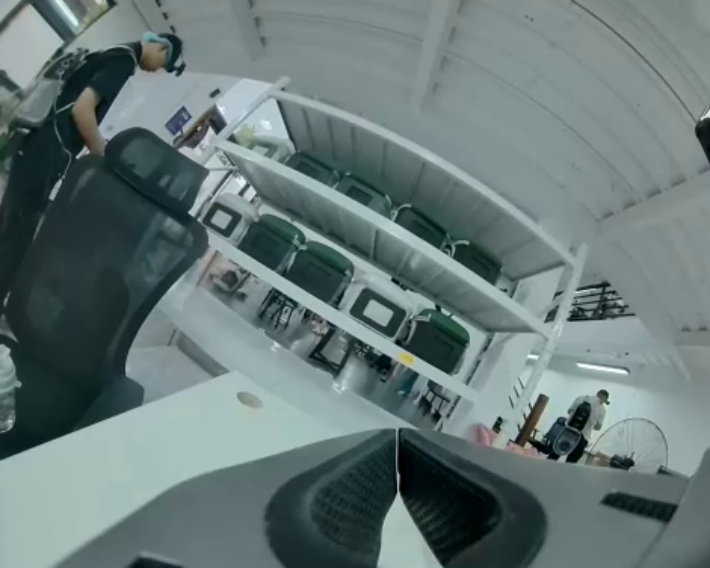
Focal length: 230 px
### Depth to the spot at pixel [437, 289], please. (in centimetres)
About 130.6 centimetres

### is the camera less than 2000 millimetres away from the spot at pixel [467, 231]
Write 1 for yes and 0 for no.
1

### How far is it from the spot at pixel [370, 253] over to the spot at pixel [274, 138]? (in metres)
About 0.898 metres

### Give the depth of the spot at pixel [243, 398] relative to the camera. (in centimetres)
About 46.2 centimetres

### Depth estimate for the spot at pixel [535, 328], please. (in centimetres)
About 84.7 centimetres

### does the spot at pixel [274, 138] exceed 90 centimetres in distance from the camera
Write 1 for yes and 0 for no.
1

